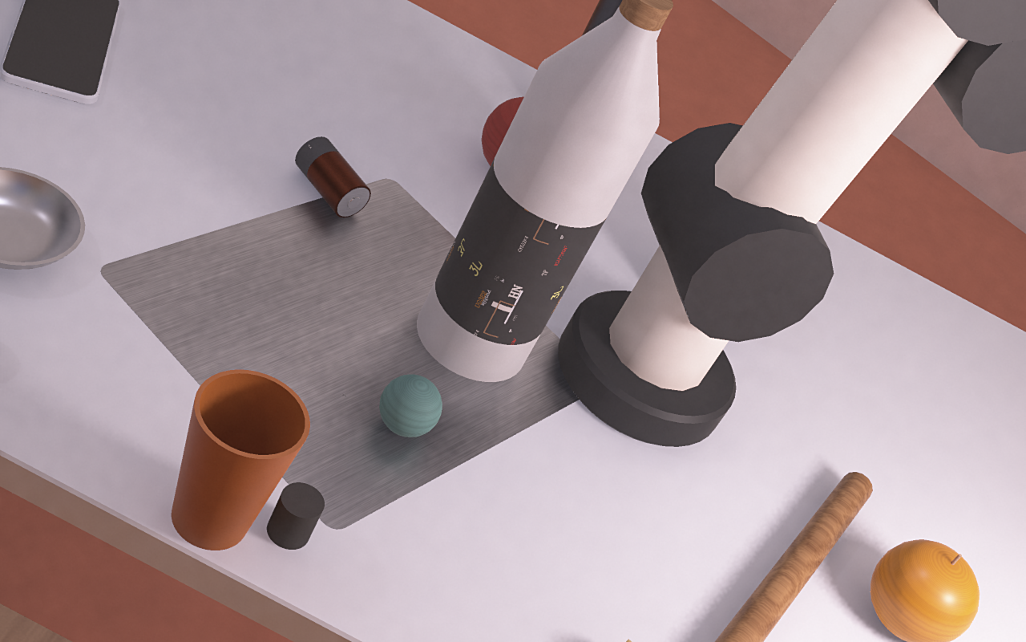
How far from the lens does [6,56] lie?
108.5 centimetres

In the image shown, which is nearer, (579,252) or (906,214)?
(579,252)

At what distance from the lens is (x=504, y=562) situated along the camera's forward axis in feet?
3.04

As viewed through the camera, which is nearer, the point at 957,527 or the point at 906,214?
the point at 957,527

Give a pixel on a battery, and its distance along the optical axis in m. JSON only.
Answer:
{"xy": [333, 176], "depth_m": 1.103}

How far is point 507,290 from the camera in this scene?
0.98m

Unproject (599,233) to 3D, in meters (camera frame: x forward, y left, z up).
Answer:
(1.244, -0.076, 0.076)

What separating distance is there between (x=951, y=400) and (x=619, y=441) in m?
0.38

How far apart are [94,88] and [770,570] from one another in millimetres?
628

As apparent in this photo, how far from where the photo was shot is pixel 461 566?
35.76 inches

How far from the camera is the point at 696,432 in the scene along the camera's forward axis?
1.07 metres

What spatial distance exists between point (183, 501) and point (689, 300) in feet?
1.21

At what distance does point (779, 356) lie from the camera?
121.7 centimetres

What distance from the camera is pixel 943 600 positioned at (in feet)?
3.20

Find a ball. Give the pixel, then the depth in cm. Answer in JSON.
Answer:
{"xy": [410, 405], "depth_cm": 94.2}

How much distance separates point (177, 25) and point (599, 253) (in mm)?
414

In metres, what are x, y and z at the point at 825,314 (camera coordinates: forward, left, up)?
(1.295, -0.286, 0.006)

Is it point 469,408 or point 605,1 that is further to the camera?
point 605,1

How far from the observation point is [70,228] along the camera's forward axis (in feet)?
3.18
